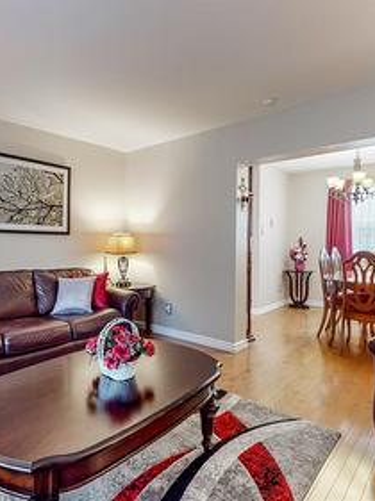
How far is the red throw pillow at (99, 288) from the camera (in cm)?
356.7
